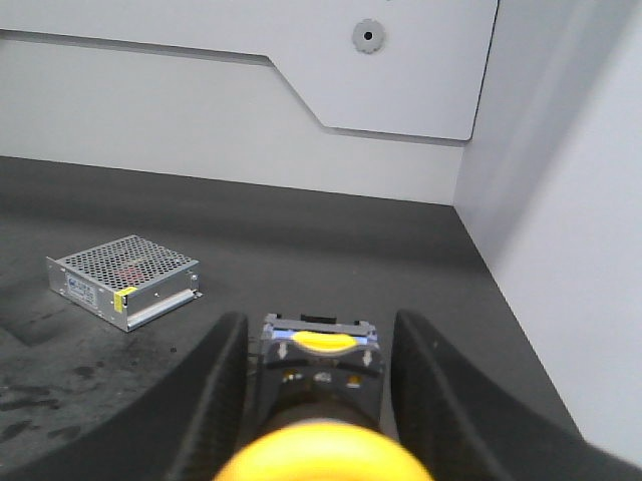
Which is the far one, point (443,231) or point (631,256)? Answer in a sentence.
Point (443,231) is the farther one.
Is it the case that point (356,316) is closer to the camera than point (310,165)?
yes
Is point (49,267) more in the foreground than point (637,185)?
no
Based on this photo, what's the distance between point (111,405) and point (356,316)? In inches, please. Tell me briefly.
10.1 in
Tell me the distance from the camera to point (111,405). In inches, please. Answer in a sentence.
The camera is 15.2 in from point (111,405).
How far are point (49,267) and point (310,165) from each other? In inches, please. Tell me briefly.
roughly 20.6 in
